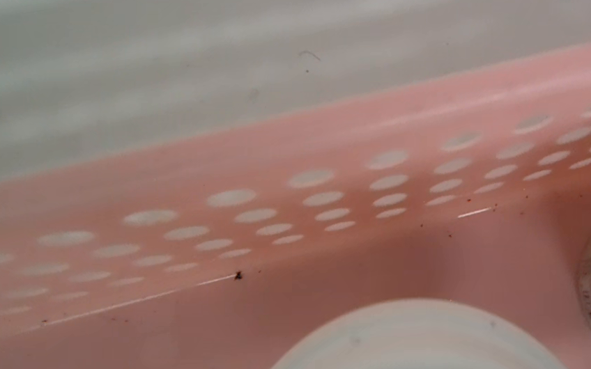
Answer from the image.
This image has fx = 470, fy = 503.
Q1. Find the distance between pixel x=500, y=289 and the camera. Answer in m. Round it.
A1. Somewhere near 0.14 m.

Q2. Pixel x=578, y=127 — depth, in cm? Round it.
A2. Estimated at 9 cm.

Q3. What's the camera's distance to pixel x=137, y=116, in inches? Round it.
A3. Around 7 in.

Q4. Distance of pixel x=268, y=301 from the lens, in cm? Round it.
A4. The camera is 15 cm from pixel x=268, y=301.

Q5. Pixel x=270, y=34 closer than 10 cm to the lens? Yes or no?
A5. no

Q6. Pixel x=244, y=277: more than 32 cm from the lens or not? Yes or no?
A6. no

